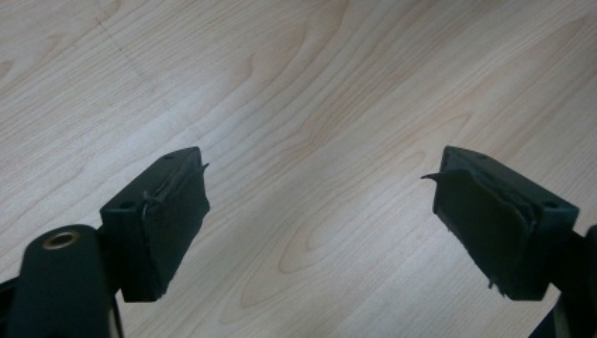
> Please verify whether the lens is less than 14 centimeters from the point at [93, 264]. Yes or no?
Yes
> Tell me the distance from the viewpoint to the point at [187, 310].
About 18 centimeters from the camera.
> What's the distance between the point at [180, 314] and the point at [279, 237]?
Around 7 centimeters, point to point.
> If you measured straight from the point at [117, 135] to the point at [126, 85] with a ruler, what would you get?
My estimate is 4 centimeters.
